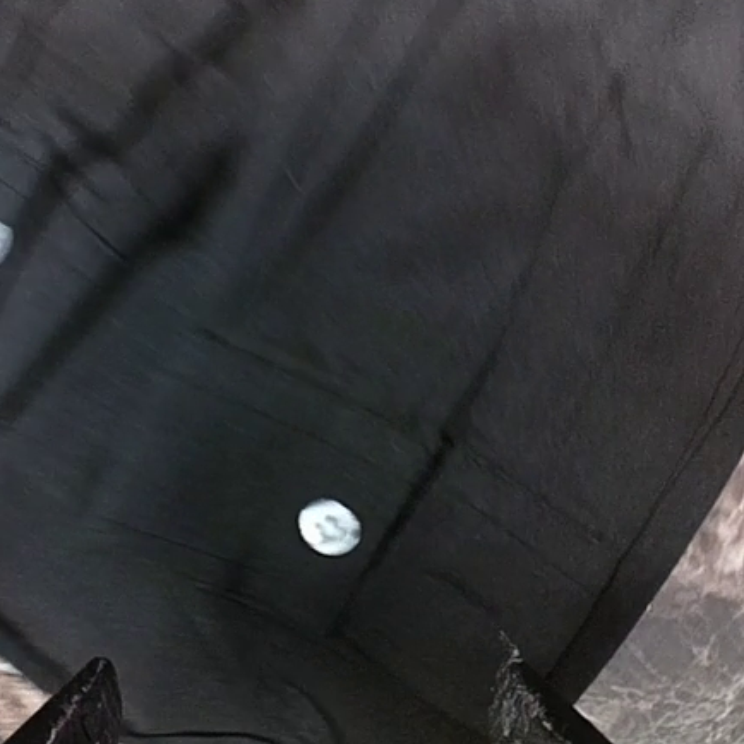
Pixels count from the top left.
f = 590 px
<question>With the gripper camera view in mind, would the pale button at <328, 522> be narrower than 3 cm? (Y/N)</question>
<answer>Y</answer>
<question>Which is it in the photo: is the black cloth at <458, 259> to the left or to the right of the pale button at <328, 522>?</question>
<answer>Right</answer>
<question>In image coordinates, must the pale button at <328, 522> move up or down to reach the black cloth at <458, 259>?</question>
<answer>Up</answer>
